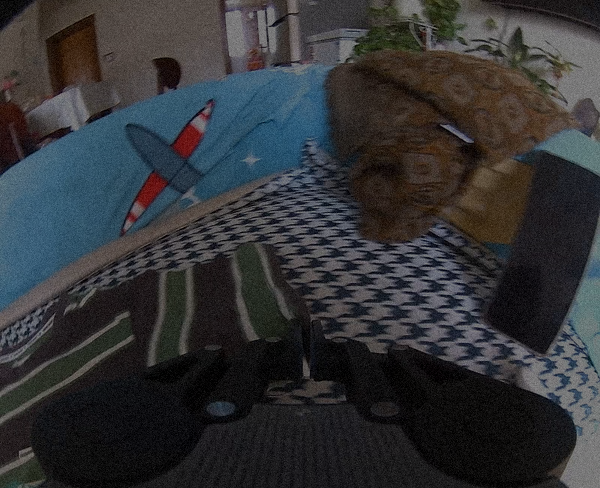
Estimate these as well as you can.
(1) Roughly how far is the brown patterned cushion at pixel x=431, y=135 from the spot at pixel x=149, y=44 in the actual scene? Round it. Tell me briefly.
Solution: Around 157 inches.
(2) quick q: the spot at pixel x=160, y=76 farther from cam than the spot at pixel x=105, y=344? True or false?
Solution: True.
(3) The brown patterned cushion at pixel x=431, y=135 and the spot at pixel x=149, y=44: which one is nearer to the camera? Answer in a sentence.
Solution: I'd say the brown patterned cushion at pixel x=431, y=135.
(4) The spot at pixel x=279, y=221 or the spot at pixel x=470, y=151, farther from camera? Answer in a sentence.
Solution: I think the spot at pixel x=279, y=221.
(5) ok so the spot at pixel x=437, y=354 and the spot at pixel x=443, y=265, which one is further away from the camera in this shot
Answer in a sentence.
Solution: The farther one is the spot at pixel x=443, y=265.
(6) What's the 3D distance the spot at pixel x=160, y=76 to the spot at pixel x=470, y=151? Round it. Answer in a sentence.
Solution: I'd say 94 inches.
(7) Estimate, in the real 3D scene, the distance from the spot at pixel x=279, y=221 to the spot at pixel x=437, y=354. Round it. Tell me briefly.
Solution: Best guess: 9 inches.
